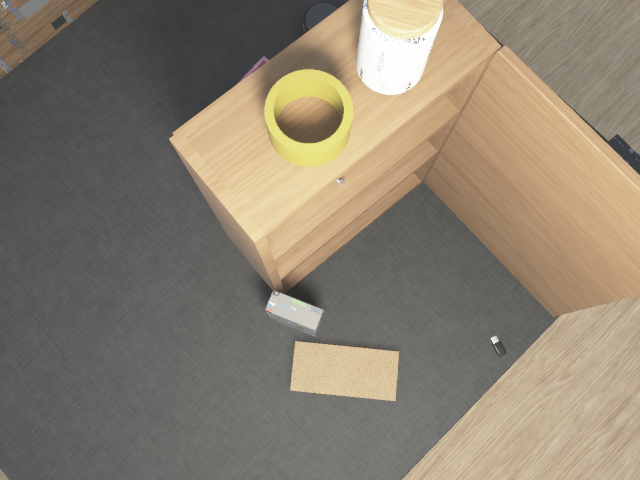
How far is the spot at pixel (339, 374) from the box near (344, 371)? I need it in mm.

11

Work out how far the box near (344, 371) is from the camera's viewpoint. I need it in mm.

1181

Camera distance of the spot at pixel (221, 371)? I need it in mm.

1200

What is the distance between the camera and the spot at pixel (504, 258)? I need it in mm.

1217

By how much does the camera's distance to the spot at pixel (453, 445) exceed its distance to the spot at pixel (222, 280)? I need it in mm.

551

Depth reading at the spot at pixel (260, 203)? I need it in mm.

724

